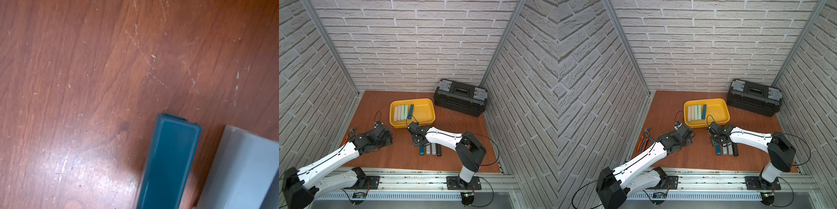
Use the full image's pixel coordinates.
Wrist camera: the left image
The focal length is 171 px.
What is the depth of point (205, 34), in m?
0.125
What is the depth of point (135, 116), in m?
0.133
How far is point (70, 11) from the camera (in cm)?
12.3
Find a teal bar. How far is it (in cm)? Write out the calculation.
Location: (158, 189)
Edges: (138, 197), (178, 208)
Apparent size = √((178 − 138)² + (208 − 197)²) = 41 px
Actual size ≈ 2.7 cm
Distance = focal length × actual size / apparent size = 171 × 2.7 / 41 = 11.3 cm
